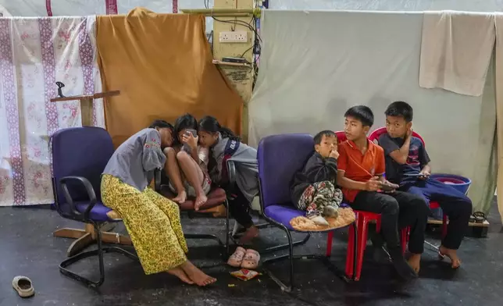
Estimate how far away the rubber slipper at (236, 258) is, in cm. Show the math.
Edges: (241, 246), (232, 266)
Physical size parallel to the image plane ≈ 14.6 cm
Apparent size = √((241 − 232)² + (266 − 246)²) = 22 px
Focal length ≈ 440 px
Distance from the camera = focal length × physical size ÷ apparent size = 440 × 14.6 ÷ 22 = 292.0 cm
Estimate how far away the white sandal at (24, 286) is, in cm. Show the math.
Edges: (12, 286), (33, 286)
Physical size parallel to the image plane ≈ 12.3 cm
Apparent size = 33 − 12 = 21 px
Distance from the camera = focal length × physical size ÷ apparent size = 440 × 12.3 ÷ 21 = 257.7 cm
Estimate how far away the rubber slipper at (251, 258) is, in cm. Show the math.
Edges: (250, 248), (250, 268)
Physical size parallel to the image plane ≈ 13.5 cm
Apparent size = 268 − 248 = 20 px
Distance from the camera = focal length × physical size ÷ apparent size = 440 × 13.5 ÷ 20 = 297.0 cm
